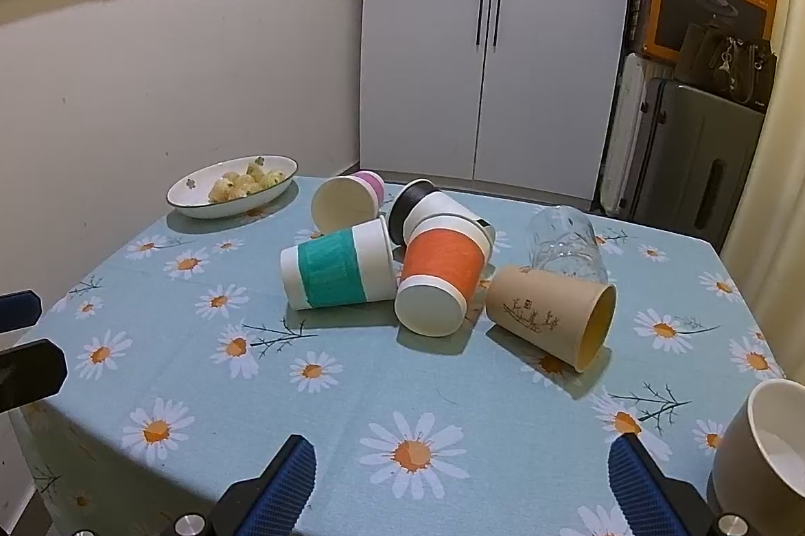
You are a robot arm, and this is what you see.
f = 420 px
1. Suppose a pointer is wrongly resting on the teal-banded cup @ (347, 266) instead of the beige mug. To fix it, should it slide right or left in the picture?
right
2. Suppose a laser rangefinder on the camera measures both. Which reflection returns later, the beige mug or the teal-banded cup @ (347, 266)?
the teal-banded cup
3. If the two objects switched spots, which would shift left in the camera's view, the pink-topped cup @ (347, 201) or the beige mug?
the beige mug
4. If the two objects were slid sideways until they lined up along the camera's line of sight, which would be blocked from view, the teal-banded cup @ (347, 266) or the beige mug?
the teal-banded cup
